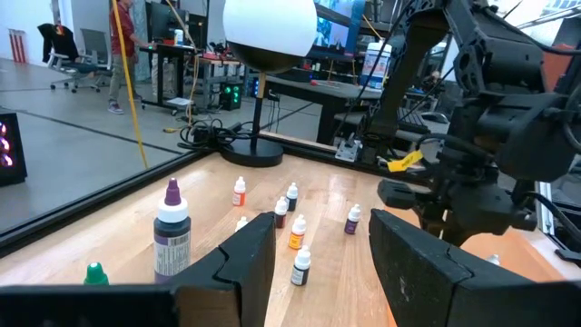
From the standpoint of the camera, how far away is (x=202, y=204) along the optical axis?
0.477 meters

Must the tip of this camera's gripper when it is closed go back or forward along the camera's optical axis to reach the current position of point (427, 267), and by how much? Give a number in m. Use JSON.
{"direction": "back", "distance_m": 0.042}

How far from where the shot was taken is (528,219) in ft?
1.116

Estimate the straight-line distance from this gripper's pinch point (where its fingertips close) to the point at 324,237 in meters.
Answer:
0.347

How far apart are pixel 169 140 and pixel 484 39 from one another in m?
3.504

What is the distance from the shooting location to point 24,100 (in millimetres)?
3991

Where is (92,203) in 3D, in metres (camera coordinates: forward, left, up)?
(0.412, 0.284, -0.052)

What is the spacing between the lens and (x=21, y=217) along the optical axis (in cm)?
171.3

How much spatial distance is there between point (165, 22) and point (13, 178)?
2856 mm

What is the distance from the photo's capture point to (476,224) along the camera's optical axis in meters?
0.302

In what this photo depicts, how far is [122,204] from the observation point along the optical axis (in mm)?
439

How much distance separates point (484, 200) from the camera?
30.5 centimetres

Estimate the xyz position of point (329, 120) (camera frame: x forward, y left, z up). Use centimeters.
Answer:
(118.2, -14.8, 18.6)

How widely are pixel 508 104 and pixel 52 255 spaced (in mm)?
503

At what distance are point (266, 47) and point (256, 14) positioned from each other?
6.3 centimetres

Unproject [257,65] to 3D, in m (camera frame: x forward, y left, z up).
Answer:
(0.610, 0.074, 0.210)

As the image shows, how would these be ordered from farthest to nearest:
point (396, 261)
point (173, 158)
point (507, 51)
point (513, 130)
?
point (173, 158) > point (507, 51) > point (513, 130) > point (396, 261)

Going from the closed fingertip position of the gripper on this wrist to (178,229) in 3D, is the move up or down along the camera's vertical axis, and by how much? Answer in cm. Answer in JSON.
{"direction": "down", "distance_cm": 4.0}

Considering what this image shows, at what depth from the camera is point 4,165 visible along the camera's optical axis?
1.988 m

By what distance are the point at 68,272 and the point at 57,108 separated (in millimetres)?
4682

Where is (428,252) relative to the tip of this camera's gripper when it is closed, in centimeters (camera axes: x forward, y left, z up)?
(-4.0, -2.2, -0.2)

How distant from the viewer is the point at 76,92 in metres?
4.865

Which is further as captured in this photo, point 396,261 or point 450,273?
point 396,261

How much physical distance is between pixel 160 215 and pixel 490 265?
0.274m

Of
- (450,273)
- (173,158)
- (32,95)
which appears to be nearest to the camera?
(450,273)

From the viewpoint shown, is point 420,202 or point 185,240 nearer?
point 185,240

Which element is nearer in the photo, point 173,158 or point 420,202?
point 420,202
